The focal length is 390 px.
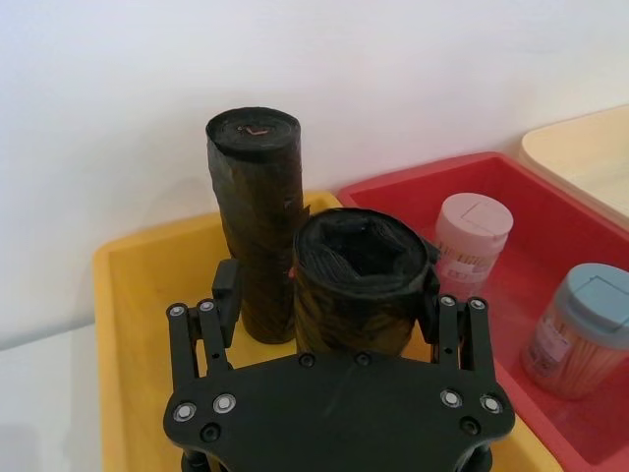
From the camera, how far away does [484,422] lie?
10.2 cm

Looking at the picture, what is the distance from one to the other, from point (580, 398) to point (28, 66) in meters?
0.392

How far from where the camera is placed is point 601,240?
11.99 inches

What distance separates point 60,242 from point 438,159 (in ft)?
1.060

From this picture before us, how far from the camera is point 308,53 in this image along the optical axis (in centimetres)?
24.9

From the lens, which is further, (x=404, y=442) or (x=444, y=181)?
(x=444, y=181)

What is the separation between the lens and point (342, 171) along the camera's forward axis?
12.86 inches

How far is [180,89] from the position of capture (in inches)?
9.24

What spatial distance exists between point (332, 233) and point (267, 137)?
6.7cm

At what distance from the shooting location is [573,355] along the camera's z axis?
0.783 feet

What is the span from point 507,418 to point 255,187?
5.44 inches

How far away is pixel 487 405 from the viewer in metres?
0.107

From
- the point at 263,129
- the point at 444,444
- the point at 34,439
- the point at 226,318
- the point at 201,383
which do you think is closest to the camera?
the point at 444,444

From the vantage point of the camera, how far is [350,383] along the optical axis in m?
0.114

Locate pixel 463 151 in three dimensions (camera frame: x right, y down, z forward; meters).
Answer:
(0.148, -0.084, 0.380)

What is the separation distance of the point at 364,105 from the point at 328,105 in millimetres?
30

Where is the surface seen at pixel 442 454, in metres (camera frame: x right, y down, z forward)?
(0.032, 0.055, 0.096)

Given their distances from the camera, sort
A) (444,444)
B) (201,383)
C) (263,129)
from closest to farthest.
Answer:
(444,444)
(201,383)
(263,129)

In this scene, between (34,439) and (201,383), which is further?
(34,439)

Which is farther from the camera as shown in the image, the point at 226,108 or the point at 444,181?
the point at 444,181

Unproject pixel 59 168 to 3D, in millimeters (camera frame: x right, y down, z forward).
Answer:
(-156, -42, 235)

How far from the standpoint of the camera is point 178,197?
0.924 feet

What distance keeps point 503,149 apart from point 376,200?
0.561 feet
